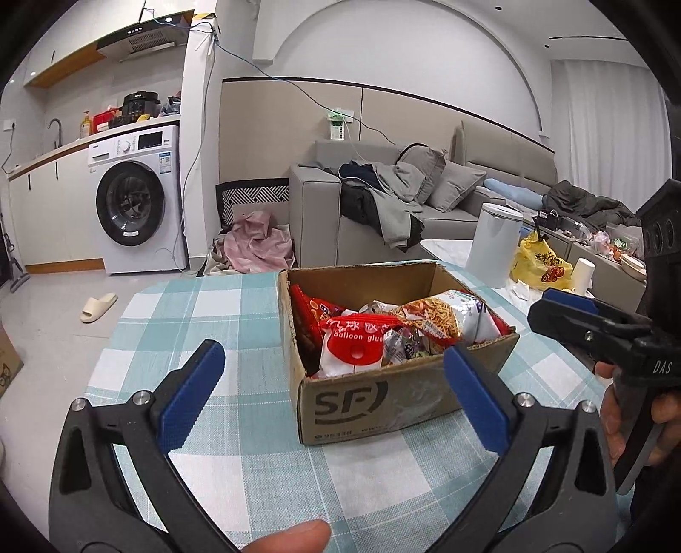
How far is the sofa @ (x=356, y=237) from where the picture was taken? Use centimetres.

172.3 cm

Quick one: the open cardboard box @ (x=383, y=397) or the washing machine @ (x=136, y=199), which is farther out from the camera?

the washing machine

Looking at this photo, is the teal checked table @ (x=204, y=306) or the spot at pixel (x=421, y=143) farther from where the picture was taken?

the spot at pixel (x=421, y=143)

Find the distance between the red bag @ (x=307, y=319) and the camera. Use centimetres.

32.2 cm

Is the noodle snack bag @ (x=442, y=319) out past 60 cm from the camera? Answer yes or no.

no

